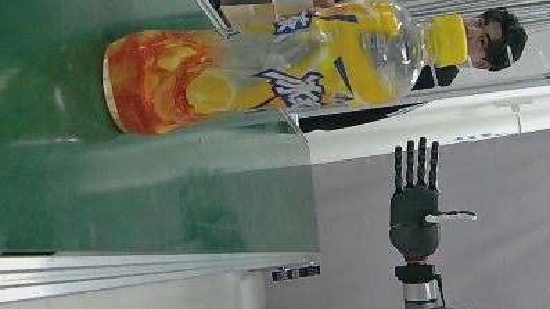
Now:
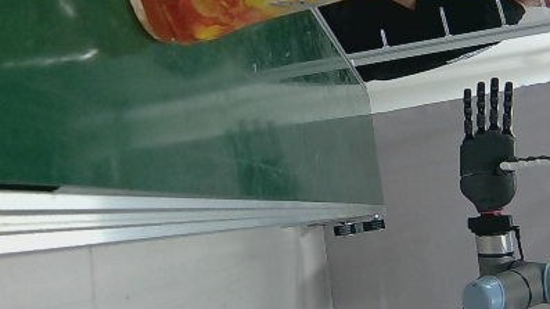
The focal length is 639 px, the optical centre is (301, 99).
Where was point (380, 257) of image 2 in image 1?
[316, 301]
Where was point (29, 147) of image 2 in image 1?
[41, 225]
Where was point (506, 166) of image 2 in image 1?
[431, 219]
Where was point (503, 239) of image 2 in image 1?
[427, 286]
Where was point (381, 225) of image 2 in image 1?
[317, 271]
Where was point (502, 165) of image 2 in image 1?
[427, 218]
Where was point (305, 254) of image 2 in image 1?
[244, 298]
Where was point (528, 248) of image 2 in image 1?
[451, 295]
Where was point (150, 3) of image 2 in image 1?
[123, 108]
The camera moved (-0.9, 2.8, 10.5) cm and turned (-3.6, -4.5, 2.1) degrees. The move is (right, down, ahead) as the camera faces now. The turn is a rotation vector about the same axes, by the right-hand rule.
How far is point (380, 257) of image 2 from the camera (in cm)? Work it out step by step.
Same point in image 1: (316, 301)
Lens distortion: small
Without the rotation = (316, 301) rotated by (3.6, 4.5, -2.1) degrees = (372, 257)
Parallax in x = 372 - 380 = -8 px, too small to triangulate
Depth ≈ 168.5 cm
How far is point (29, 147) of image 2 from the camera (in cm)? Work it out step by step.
Same point in image 1: (41, 225)
Lens distortion: small
Without the rotation = (41, 225) rotated by (3.6, 4.5, -2.1) degrees = (104, 189)
Parallax in x = 104 - 29 = 75 px
Pixels from centre = 104 - 301 = -197 px
Depth = (focal length × move right - pixels from centre × move ahead) / parallax = (639 × (-0.9) - (-197) × 10.5) / 75 = (-575.1 - (-2068.5)) / 75 = 1493.4 / 75 = 19.9 cm
